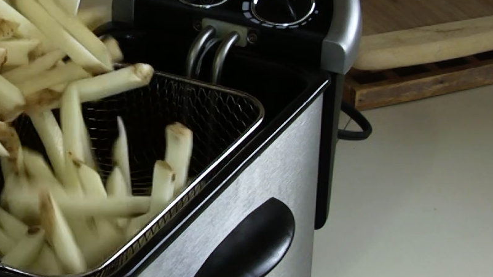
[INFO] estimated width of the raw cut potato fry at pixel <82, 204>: 1.3 cm
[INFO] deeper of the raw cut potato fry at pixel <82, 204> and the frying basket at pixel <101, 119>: The frying basket
